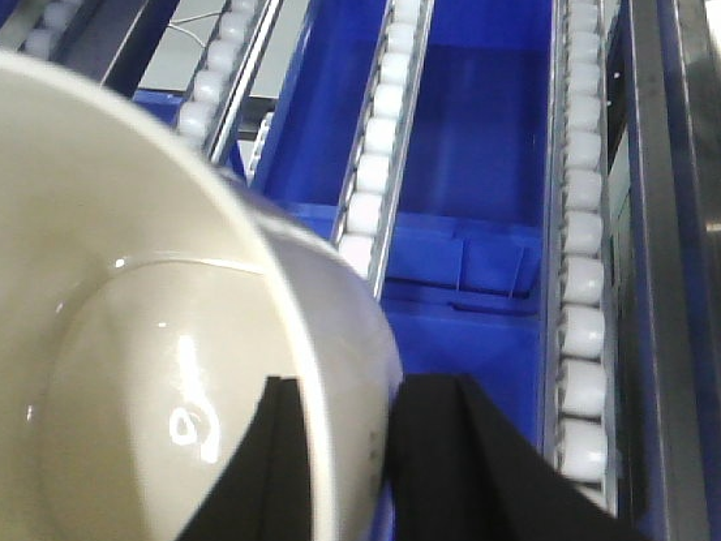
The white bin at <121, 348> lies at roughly 178 millimeters from the camera.
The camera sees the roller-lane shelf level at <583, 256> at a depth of 428 millimeters.
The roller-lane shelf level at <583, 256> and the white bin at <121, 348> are 330 millimeters apart.
